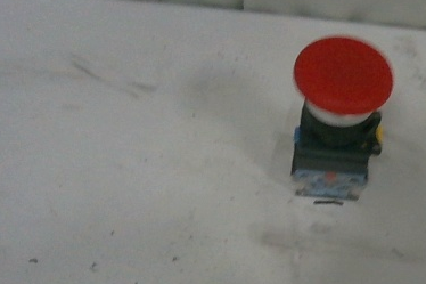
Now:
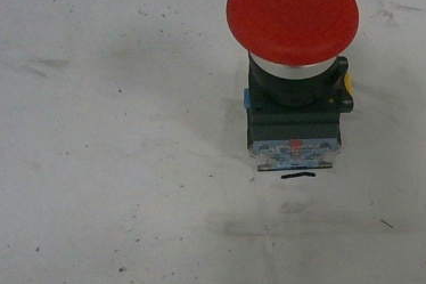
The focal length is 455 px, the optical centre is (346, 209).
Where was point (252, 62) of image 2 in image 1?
[305, 108]
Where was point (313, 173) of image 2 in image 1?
[341, 203]
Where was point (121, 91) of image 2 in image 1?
[194, 116]
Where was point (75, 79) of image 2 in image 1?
[160, 102]
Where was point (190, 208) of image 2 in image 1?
[237, 217]
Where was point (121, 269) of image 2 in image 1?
[174, 259]
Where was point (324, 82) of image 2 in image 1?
[360, 130]
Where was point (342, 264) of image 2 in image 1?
[355, 280]
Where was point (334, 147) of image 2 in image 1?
[361, 183]
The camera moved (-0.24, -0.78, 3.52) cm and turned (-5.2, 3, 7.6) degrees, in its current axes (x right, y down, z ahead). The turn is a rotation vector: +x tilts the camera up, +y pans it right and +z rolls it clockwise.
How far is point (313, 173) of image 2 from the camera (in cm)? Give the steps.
Match in image 1: (341, 203)
Lens distortion: small
With the camera's turn undone = (341, 203) rotated by (5.2, -3, -7.6) degrees = (314, 164)
Disparity in y = 164 − 173 = -9 px, too small to triangulate
Depth ≈ 19.4 cm
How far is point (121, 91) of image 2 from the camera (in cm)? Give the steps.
Match in image 1: (194, 116)
Lens distortion: small
With the camera's turn undone = (194, 116) rotated by (5.2, -3, -7.6) degrees = (149, 93)
Disparity in x = 149 − 121 = 28 px
Pixels from centre = 149 − 346 = -197 px
Depth = (focal length × move right − pixels from centre × move ahead) / disparity = (455 × (-0.24) − (-197) × 3.52) / 28 = (-109.2 − (-693.44)) / 28 = 584.24 / 28 = 20.9 cm
